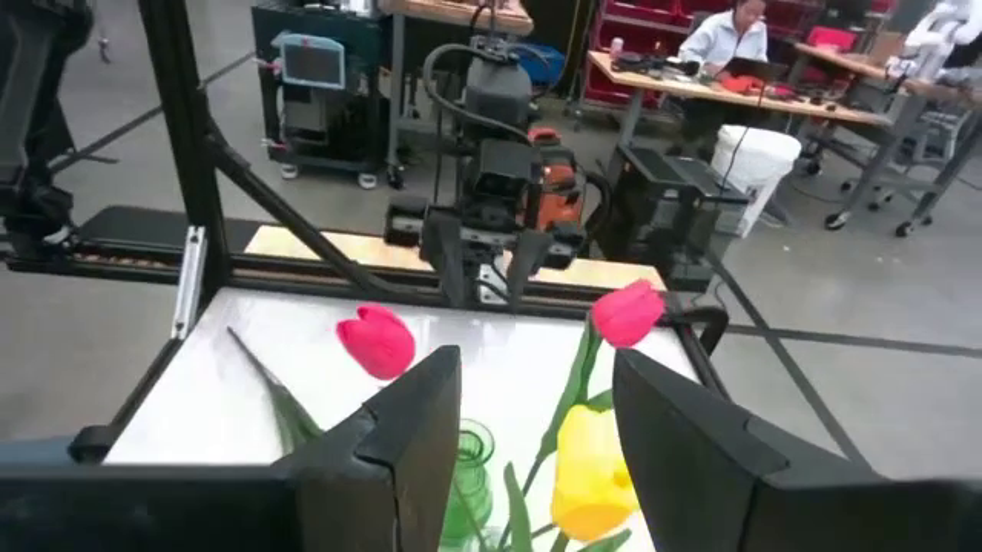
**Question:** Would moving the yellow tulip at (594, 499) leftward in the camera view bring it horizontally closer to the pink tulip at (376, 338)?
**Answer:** Yes

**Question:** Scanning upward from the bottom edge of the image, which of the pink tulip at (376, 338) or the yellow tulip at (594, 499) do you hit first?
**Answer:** The yellow tulip

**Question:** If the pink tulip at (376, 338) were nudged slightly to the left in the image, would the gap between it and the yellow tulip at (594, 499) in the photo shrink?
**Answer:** No

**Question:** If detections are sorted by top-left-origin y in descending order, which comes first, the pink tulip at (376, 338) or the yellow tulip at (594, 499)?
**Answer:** The yellow tulip

